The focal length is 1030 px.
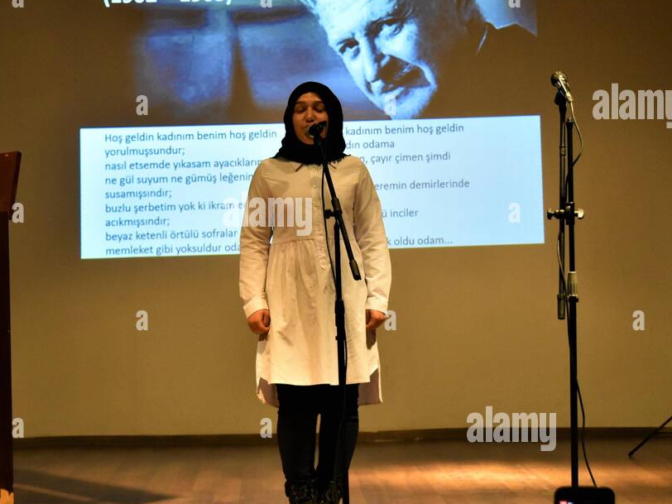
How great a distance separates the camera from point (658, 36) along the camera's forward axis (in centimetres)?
653

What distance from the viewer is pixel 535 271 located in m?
6.42

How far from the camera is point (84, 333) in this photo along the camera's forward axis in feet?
20.7

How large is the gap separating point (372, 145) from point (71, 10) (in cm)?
205

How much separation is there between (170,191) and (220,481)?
195cm

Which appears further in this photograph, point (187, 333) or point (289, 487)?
point (187, 333)

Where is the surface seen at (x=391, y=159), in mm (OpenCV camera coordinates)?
(336, -562, 6294)

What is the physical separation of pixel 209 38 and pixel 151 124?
0.64 meters

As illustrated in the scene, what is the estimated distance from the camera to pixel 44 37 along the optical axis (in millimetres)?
6323

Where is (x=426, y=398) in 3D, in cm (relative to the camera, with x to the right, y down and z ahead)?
(55, 90, 639)

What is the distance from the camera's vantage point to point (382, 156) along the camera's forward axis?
629 centimetres

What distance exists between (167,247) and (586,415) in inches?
111

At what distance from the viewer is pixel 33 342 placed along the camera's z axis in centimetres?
630

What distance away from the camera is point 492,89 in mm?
6414

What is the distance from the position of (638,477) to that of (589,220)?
1.95 meters

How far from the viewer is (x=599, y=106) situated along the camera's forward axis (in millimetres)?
6494

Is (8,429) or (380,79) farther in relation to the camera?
(380,79)

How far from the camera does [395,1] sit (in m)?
6.39

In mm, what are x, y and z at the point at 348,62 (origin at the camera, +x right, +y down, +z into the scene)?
(77, -1162, 6352)

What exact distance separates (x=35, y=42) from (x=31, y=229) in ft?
3.82

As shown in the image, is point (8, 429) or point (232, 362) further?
point (232, 362)
